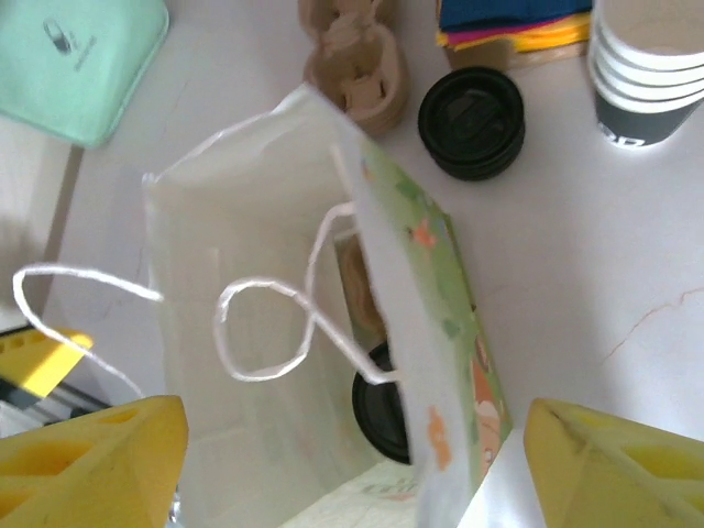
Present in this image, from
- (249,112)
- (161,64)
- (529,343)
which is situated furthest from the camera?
(161,64)

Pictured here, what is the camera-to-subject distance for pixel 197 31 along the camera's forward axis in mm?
640

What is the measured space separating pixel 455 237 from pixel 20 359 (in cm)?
36.7

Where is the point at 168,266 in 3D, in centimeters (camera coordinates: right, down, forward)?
(-10.4, 0.2, 24.7)

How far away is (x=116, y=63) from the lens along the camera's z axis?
63.1 cm

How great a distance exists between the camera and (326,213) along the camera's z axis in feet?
1.188

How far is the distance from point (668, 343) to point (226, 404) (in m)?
0.338

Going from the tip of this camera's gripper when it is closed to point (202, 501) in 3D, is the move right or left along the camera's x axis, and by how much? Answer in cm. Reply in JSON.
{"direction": "left", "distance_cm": 7.5}

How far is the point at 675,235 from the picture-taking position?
0.348 metres

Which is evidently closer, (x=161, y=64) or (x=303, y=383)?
(x=303, y=383)

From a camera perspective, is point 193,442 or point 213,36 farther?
point 213,36

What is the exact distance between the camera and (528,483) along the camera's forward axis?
1.210ft

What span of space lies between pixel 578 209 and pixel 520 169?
64 mm

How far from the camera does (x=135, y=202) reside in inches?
25.35

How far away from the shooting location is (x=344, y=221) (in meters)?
0.424

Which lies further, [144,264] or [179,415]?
[144,264]

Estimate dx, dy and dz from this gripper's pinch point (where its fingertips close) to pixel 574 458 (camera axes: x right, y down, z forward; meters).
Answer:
(0.038, 0.000, -0.019)

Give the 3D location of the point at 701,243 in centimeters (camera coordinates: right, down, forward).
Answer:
(28.0, -1.6, 34.1)

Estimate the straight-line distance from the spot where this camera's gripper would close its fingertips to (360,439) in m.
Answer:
0.292

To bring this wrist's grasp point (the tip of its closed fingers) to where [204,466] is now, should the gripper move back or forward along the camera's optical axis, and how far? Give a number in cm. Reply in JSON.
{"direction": "forward", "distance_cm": 12.9}

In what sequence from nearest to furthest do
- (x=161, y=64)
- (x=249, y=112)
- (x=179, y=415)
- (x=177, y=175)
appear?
(x=179, y=415) → (x=177, y=175) → (x=249, y=112) → (x=161, y=64)

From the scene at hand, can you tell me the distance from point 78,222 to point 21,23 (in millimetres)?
288

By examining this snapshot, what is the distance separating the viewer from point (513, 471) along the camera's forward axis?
1.231ft

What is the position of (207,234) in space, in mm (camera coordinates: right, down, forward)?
(-93, -19, 281)

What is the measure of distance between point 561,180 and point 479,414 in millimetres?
243

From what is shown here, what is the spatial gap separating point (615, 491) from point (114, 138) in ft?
2.585

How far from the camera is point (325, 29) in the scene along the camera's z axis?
475 mm
